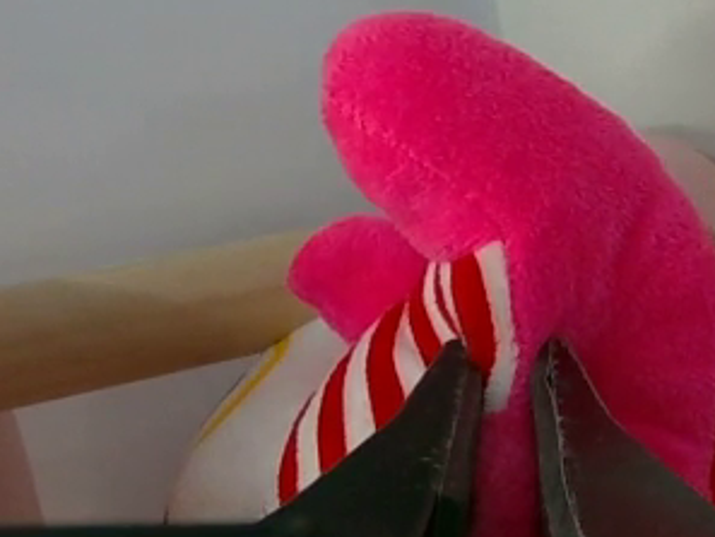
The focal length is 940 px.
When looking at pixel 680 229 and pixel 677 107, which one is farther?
pixel 677 107

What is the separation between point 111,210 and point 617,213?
0.776 feet

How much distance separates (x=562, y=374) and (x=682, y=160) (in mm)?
100

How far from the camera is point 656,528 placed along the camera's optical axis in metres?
0.07

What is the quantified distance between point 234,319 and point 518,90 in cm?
11.5

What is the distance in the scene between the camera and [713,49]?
0.21 meters

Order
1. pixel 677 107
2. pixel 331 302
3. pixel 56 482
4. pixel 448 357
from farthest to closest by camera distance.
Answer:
1. pixel 56 482
2. pixel 677 107
3. pixel 331 302
4. pixel 448 357

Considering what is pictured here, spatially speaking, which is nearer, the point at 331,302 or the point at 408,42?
the point at 408,42

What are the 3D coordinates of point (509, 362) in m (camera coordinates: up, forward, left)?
(-0.013, 0.127, -0.021)

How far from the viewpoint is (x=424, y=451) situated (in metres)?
0.10

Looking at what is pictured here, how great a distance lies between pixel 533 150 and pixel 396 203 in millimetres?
23

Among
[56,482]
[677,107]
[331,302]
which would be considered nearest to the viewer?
[331,302]

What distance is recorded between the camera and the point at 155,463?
34.9 cm

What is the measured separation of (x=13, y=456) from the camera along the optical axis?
26.4 cm

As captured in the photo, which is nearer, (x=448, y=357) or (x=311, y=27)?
(x=448, y=357)

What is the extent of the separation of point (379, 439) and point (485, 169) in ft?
0.17

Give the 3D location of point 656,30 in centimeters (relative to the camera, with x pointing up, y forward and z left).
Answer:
(6.3, 23.7, -7.8)

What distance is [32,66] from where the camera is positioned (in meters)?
0.34

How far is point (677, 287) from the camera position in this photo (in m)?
0.15

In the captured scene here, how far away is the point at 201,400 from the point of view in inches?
13.88

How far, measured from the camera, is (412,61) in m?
0.15

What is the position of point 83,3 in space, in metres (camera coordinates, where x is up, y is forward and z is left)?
(0.093, 0.343, 0.094)

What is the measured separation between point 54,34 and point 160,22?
0.04 meters
